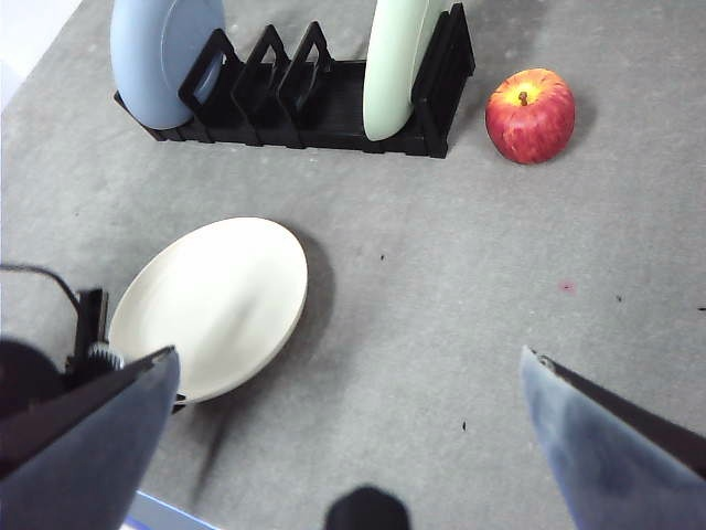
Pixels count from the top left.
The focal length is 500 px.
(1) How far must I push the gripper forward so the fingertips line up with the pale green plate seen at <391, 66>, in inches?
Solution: Close to 11.3 in.
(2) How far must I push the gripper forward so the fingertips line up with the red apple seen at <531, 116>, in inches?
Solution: Close to 11.8 in.
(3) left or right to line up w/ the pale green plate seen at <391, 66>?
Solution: Confirmed: right.
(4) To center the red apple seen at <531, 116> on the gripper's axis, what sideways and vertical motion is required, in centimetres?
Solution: Move the gripper 13.6 cm to the right and 3.8 cm up.
